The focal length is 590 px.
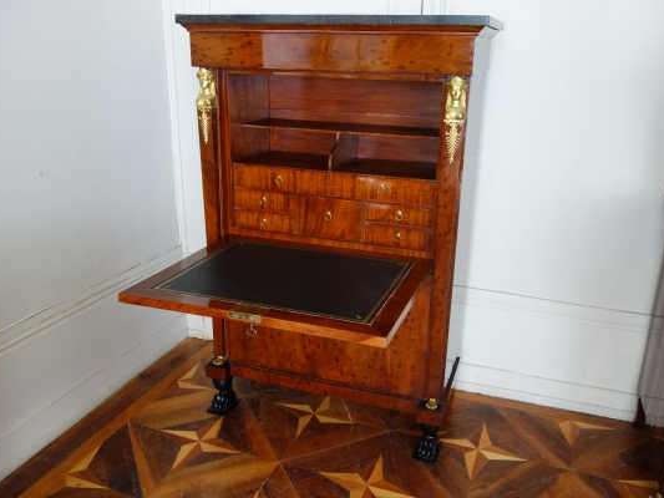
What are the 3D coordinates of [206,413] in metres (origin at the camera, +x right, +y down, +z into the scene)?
(-0.54, 0.71, 2.54)

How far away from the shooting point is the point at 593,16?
85.1 inches

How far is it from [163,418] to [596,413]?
1877 mm

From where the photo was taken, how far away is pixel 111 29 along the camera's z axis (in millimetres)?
2457

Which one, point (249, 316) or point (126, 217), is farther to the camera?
point (126, 217)

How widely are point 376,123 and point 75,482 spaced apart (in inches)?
69.5

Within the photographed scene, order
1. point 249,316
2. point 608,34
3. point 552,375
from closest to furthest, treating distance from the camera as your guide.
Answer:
1. point 249,316
2. point 608,34
3. point 552,375

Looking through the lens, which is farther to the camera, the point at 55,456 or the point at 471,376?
the point at 471,376

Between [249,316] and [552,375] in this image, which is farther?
[552,375]

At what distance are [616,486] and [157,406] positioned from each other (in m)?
1.87

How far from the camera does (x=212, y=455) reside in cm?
228

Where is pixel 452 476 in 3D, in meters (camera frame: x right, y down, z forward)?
(0.45, 0.85, 2.18)

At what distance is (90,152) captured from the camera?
2433mm

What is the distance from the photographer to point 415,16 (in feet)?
5.95

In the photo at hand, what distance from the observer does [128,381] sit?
2.80 metres

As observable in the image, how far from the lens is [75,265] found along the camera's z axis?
2448 mm

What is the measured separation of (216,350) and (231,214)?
2.00 feet

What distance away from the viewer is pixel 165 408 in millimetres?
2573

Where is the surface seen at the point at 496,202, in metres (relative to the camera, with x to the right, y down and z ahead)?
(0.70, -0.20, 2.48)

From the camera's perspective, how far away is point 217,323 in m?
2.47

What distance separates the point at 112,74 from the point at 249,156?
68 centimetres

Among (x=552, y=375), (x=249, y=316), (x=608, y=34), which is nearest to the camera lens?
(x=249, y=316)

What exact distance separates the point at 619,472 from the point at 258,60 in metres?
2.02
